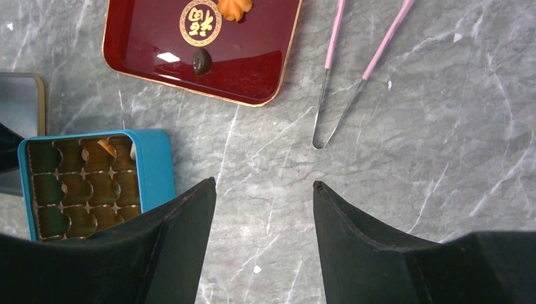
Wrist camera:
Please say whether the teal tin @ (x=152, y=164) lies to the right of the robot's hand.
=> no
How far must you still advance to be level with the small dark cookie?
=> around 20.5 cm
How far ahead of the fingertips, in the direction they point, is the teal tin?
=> around 11.0 cm
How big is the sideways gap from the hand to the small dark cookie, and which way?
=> left: 7.7 cm
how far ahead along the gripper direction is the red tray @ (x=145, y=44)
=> around 24.6 cm
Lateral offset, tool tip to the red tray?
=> left: 15.8 cm
